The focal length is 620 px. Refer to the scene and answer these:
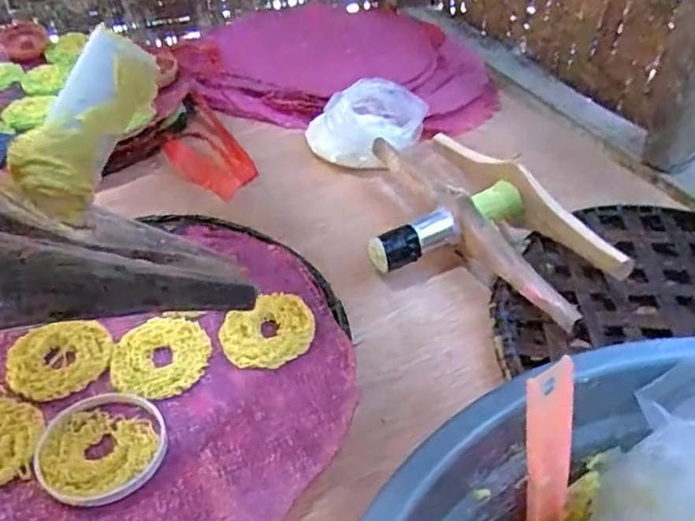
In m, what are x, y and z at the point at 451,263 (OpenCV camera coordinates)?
(0.101, 0.003, 0.600)

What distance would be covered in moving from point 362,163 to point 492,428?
0.472 metres

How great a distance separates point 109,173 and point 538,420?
619 millimetres

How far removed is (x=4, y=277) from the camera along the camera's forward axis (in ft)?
0.674

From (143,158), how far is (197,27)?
0.601 metres

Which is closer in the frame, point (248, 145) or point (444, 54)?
point (248, 145)

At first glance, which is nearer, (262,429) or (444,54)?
(262,429)

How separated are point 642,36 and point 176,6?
32.58 inches

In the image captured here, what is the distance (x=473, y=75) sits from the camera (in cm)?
88.7

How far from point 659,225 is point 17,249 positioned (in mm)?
586

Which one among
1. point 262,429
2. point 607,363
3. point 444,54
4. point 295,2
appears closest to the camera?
point 607,363

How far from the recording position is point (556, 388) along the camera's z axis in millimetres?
230

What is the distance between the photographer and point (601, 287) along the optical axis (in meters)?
0.560

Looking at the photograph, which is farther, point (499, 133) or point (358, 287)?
point (499, 133)

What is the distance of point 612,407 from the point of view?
1.068 ft

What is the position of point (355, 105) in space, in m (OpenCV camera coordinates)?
(0.009, -0.178, 0.704)

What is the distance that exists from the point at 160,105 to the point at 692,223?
61.1cm

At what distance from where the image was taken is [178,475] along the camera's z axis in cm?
43.6

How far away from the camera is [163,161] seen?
71.8 cm

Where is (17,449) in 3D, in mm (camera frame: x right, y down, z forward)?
(-240, 138, 448)

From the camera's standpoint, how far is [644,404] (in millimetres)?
319

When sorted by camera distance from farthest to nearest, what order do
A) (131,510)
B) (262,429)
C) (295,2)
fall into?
(295,2) > (262,429) > (131,510)

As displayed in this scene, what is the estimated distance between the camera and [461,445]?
0.919 feet
